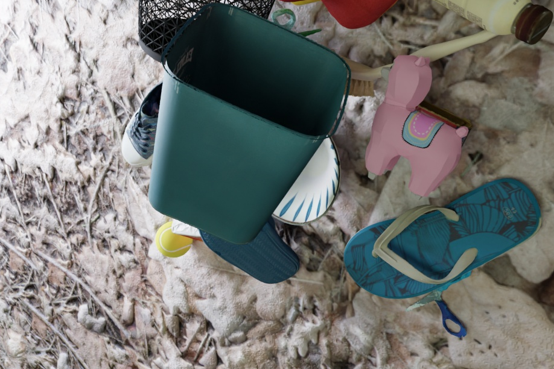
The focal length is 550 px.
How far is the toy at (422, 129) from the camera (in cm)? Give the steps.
Opposite edges: (421, 56), (381, 174)
Physical size parallel to the image plane ≈ 15.0 cm
Apparent size = √((421 - 381)² + (174 - 56)²) = 125 px
Depth = focal length × physical size / apparent size = 550 × 15.0 / 125 = 66.0 cm
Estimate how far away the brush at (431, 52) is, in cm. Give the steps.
Opposite edges: (348, 65), (497, 34)
Physical size parallel to the image plane ≈ 19.3 cm
Apparent size = √((497 - 348)² + (65 - 34)²) = 152 px
Depth = focal length × physical size / apparent size = 550 × 19.3 / 152 = 69.8 cm
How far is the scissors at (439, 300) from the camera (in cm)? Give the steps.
Opposite edges: (459, 276), (459, 338)
Physical size parallel to the image plane ≈ 8.9 cm
Apparent size = 338 - 276 = 62 px
Depth = focal length × physical size / apparent size = 550 × 8.9 / 62 = 79.0 cm
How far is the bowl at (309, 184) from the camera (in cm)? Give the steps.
Opposite edges: (333, 140), (277, 219)
Physical size parallel to the image plane ≈ 14.2 cm
Apparent size = √((333 - 277)² + (219 - 140)²) = 97 px
Depth = focal length × physical size / apparent size = 550 × 14.2 / 97 = 80.5 cm
